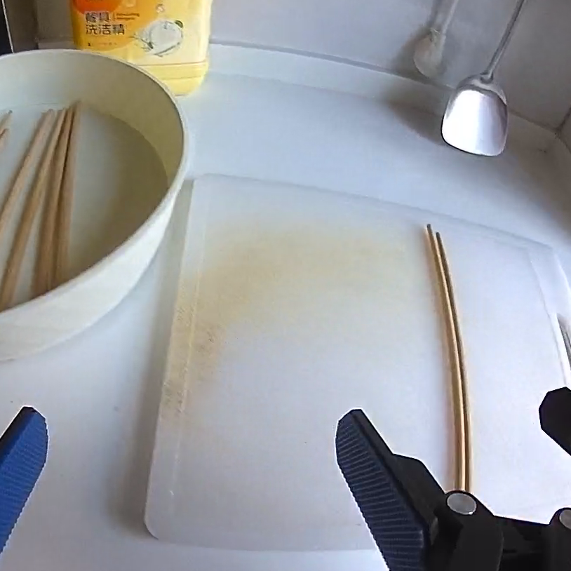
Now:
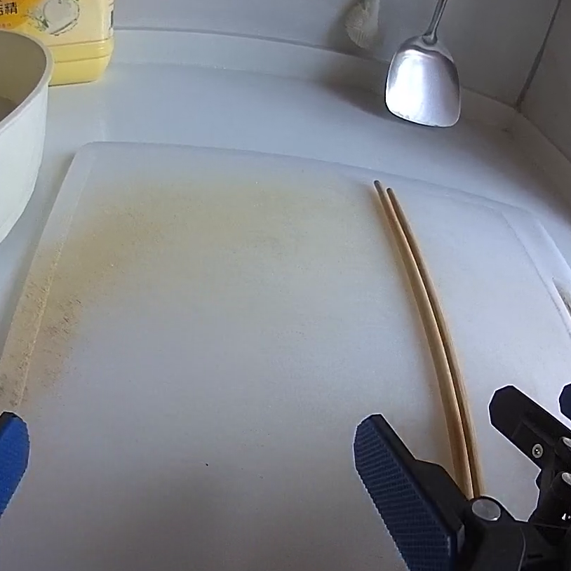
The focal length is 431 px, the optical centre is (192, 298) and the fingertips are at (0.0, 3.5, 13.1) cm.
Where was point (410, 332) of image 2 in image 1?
[439, 357]
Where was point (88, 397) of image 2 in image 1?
[232, 397]
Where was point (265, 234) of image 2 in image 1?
[347, 275]
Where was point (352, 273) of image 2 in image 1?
[404, 309]
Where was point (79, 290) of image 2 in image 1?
[218, 317]
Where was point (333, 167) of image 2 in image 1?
[396, 208]
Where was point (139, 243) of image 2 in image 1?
[257, 278]
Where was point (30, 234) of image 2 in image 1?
[166, 260]
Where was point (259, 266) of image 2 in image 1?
[344, 303]
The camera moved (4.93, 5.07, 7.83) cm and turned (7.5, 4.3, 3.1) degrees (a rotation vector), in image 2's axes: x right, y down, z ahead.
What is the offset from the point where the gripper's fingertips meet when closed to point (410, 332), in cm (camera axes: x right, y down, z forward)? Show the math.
Match in image 1: (439, 357)
Lens distortion: noticeable, but triangulation still works here
With the camera's turn undone = (439, 357) rotated by (-7.5, -4.3, -3.1) degrees = (407, 400)
Disparity in y = 400 - 332 = 68 px
Pixels from centre = 400 - 298 = 102 px
Depth = (focal length * move down - pixels from centre * move ahead) / disparity = (431 * 5.07 - 102 * 7.83) / 68 = (2185.17 - 798.66) / 68 = 1386.51 / 68 = 20.4 cm
Right of the camera ≈ 11.4 cm
Down from the camera ≈ 1.7 cm
Offset = (right, down, depth) - fingertips = (11.4, 1.7, 20.4) - (0.0, 3.5, 13.1) = (11.4, -1.8, 7.3) cm
Between the fingers? no
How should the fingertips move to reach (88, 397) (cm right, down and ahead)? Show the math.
Match in image 1: (232, 397)
Lens distortion: small
With the camera's turn undone = (232, 397) rotated by (-7.5, -4.3, -3.1) degrees = (207, 456)
Disparity in x = 207 - 88 = 119 px
Pixels from centre = 207 - 192 = 15 px
Depth = (focal length * move right - pixels from centre * move ahead) / disparity = (431 * 4.93 - 15 * 7.83) / 119 = (2124.83 - 117.45) / 119 = 2007.38 / 119 = 16.9 cm
Right of the camera ≈ -4.2 cm
Down from the camera ≈ 4.0 cm
Offset = (right, down, depth) - fingertips = (-4.2, 4.0, 16.9) - (0.0, 3.5, 13.1) = (-4.2, 0.5, 3.8) cm
Between the fingers? no
